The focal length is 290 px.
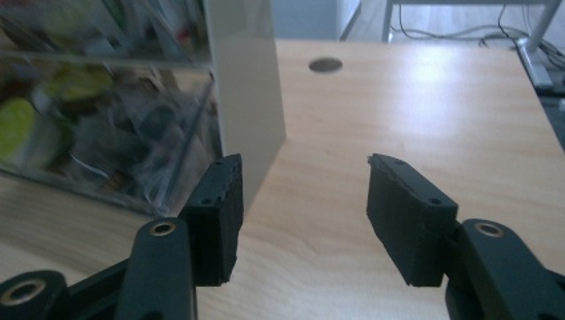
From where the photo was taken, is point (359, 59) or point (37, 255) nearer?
point (37, 255)

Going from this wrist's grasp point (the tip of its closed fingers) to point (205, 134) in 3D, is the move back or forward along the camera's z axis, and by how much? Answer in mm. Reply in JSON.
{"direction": "forward", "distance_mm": 78}

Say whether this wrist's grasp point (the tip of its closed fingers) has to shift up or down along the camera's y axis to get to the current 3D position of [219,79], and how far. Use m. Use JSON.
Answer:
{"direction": "up", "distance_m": 0.056}

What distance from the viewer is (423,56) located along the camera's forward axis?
417mm

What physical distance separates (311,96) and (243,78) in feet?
0.599

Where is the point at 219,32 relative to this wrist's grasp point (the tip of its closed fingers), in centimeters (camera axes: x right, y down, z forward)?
(-4.6, -8.1, 5.7)

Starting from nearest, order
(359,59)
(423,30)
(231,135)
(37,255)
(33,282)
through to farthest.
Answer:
(33,282)
(231,135)
(37,255)
(359,59)
(423,30)

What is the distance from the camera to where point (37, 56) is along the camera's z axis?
0.239m

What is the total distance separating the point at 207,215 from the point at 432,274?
6.0 centimetres

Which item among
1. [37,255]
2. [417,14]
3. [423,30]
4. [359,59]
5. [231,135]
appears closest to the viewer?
[231,135]

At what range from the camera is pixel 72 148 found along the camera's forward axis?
21.7 centimetres

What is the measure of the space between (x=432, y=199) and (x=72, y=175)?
0.743 feet

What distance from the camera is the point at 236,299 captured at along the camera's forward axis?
20.3cm

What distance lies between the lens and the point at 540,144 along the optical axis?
270 millimetres

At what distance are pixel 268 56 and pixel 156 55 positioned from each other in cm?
9.6

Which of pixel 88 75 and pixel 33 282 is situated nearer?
pixel 33 282

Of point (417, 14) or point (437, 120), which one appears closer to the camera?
point (437, 120)

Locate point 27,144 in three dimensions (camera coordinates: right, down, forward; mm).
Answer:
(-182, -11, 205)

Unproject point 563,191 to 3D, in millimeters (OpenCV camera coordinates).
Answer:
(227, 26, 233)

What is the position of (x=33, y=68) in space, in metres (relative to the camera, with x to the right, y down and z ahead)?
(-0.231, -0.085, 0.268)

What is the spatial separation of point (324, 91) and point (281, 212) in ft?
0.644

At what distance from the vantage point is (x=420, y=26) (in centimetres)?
201.5

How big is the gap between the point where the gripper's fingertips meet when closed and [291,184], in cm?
16.0

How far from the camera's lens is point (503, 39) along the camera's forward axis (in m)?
1.757

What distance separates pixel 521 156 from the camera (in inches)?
10.33

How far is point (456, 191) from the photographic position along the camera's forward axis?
0.244 metres

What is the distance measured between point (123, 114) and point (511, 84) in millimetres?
421
